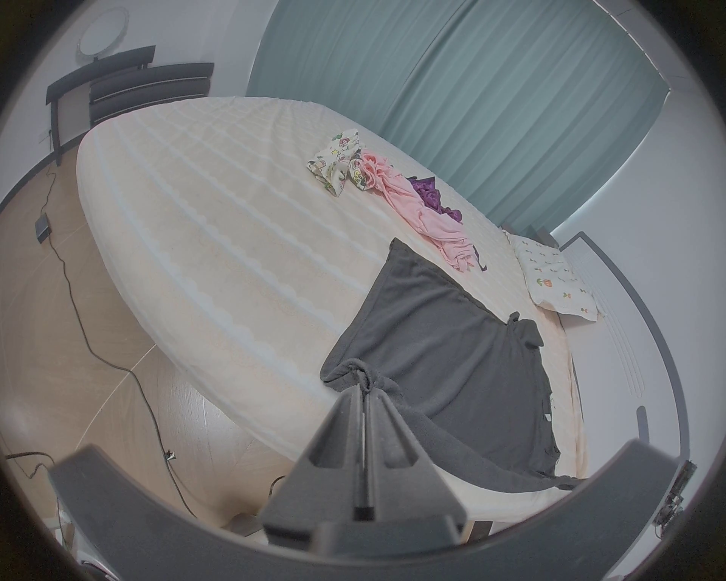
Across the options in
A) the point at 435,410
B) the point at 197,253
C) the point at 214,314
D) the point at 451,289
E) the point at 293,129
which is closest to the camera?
the point at 214,314

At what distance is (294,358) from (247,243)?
0.169 meters

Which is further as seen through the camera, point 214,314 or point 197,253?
point 197,253

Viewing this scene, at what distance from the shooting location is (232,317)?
187mm

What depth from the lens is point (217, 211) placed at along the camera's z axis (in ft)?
0.810

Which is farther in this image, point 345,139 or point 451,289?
point 345,139

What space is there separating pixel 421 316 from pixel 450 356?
8.1 cm

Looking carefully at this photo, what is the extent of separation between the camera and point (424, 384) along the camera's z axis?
0.243 metres

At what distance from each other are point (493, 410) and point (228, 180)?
2.059ft

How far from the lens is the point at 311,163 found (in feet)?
1.391

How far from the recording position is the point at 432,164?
52.76 inches

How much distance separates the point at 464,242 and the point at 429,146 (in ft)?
4.262

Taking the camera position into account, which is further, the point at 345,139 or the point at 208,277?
the point at 345,139

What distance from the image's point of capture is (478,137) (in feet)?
3.509

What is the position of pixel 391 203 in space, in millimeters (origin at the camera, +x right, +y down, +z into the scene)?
(77, -234, 499)

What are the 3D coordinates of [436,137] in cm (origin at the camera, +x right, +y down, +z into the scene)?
(55.6, -116.1, 119.4)

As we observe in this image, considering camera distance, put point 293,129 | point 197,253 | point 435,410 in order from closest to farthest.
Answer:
point 197,253 < point 435,410 < point 293,129

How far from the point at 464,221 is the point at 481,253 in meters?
0.201

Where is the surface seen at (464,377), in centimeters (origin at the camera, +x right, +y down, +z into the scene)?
(16.6, 14.1, 28.1)

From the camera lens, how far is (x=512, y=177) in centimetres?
114.3

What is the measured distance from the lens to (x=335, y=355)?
0.707 ft

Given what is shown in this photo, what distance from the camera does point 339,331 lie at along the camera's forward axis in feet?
0.788

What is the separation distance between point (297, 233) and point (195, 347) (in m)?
0.215
